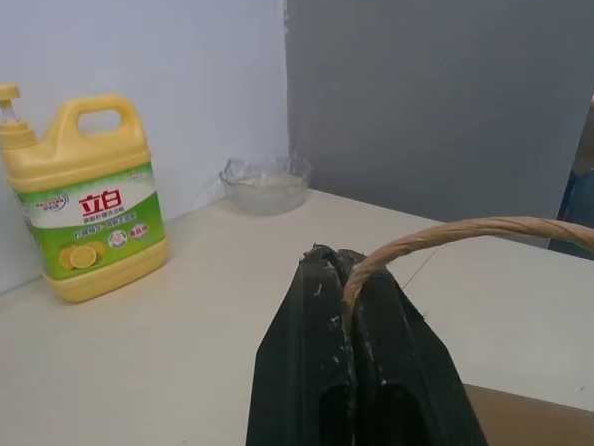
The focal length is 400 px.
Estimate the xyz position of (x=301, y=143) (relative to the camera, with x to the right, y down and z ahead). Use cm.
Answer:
(1.0, -16.9, 84.1)

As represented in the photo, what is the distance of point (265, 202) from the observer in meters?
0.658

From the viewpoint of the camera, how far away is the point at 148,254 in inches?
19.78

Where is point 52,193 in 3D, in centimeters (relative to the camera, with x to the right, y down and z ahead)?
(-25.1, -3.0, 40.5)

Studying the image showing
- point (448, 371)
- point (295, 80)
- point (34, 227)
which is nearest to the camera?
point (448, 371)

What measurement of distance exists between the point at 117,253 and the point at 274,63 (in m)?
0.479

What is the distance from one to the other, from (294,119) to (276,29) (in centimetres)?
17.3

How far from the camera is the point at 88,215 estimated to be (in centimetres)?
43.4

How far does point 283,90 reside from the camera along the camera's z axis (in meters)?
0.795

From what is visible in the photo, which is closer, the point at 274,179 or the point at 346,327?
the point at 346,327

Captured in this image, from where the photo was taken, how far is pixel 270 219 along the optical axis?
2.145ft

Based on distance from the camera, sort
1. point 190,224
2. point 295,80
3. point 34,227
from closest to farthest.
1. point 34,227
2. point 190,224
3. point 295,80

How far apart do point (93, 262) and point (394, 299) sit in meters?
0.458

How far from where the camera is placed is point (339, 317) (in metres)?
0.066

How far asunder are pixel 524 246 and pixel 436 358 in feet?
1.807

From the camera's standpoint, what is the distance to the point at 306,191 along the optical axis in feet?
2.334

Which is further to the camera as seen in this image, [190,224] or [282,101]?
[282,101]

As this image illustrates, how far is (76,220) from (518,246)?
55.3cm

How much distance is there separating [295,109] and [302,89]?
0.141 feet

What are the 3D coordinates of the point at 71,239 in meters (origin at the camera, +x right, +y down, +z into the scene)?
(-0.245, 0.018, 0.430)

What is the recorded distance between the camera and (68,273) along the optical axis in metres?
0.440

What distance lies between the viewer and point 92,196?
431 mm

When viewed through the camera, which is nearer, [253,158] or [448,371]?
[448,371]
